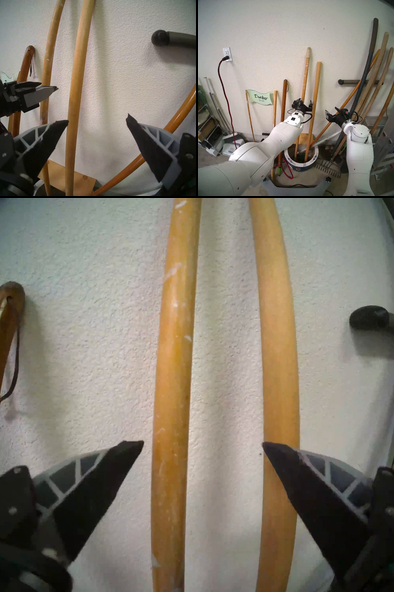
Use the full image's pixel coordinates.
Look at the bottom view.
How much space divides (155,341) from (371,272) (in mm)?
383

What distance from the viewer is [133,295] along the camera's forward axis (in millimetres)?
182

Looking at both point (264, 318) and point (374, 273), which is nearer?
point (264, 318)

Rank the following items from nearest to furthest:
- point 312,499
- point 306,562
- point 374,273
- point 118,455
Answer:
point 312,499 → point 118,455 → point 374,273 → point 306,562

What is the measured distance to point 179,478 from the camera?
0.362ft

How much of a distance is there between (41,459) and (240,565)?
0.34m

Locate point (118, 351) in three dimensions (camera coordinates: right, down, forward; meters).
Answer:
(-0.078, -0.043, 0.188)

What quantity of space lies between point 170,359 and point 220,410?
0.13 m

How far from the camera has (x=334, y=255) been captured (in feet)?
0.76

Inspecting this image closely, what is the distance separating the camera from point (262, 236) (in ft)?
0.53

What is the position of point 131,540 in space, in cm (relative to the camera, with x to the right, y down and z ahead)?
(-8.5, 18.7, 22.7)

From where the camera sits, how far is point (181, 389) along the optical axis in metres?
0.11

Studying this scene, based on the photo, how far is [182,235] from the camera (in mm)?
118

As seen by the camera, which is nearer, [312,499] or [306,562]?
[312,499]

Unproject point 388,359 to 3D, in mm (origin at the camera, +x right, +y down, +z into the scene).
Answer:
(364, -67, 299)

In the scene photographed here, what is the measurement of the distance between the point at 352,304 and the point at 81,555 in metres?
0.53

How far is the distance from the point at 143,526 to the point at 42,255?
0.32m

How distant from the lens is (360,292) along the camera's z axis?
256 mm

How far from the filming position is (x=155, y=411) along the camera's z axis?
4.47 inches

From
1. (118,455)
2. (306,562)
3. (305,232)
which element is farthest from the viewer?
(306,562)

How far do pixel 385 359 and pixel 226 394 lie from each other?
0.33 m

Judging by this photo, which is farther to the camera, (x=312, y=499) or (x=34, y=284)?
(x=34, y=284)

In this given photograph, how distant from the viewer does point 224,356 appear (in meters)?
0.22
